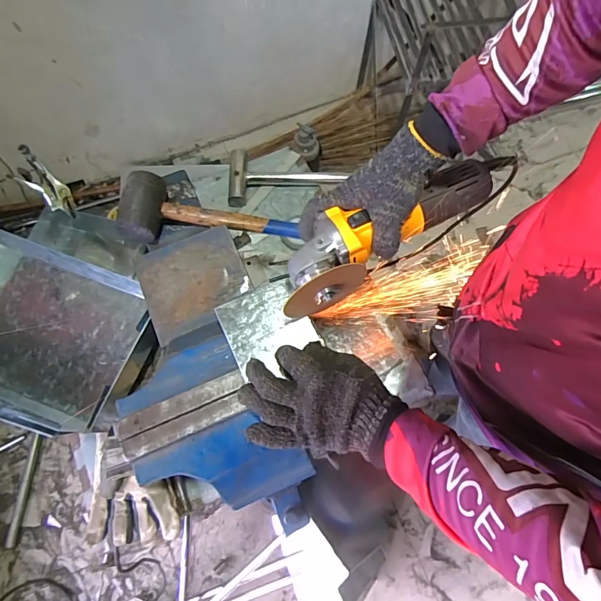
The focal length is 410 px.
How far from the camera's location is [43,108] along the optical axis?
1184mm

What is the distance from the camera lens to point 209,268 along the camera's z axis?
2.004 feet

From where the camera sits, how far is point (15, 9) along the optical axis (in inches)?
38.10

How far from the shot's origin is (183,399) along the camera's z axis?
465mm

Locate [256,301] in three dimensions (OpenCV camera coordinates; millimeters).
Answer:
(-54, 2, 505)

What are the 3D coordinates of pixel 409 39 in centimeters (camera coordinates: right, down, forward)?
(36.7, -88.0, 139.2)

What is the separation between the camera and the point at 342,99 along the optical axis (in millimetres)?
1643

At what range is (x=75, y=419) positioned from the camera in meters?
0.625

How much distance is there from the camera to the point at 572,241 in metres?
0.269

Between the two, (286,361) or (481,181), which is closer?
(286,361)

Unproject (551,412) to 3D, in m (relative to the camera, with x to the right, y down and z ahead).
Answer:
(0.198, 0.088, 0.326)

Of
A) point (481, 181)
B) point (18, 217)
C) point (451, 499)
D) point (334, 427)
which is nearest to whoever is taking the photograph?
point (451, 499)

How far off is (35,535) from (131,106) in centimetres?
127.0

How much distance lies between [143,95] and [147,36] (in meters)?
0.186

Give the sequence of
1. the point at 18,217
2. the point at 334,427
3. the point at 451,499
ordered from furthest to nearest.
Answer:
the point at 18,217, the point at 334,427, the point at 451,499

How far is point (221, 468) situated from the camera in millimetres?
456

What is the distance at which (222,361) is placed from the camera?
49.6 centimetres

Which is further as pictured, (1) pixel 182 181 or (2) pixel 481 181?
(1) pixel 182 181

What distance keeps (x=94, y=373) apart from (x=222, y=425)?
1.022 feet

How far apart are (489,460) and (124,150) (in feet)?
4.933

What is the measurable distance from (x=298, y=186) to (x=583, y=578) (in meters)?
0.779

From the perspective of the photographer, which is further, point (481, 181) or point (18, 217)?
point (18, 217)

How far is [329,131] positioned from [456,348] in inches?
48.54
